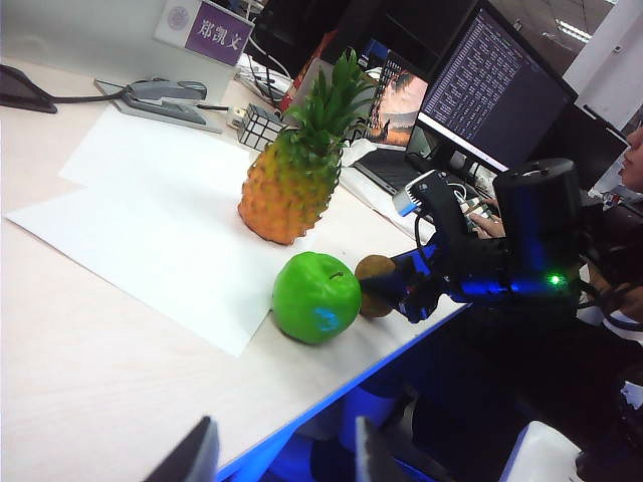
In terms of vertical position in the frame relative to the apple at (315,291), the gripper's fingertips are further down.
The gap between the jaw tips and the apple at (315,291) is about 28.7 centimetres.
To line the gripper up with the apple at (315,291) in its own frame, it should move 0.5 centimetres to the left and 14.2 centimetres down.
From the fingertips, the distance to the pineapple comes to 41.8 centimetres.
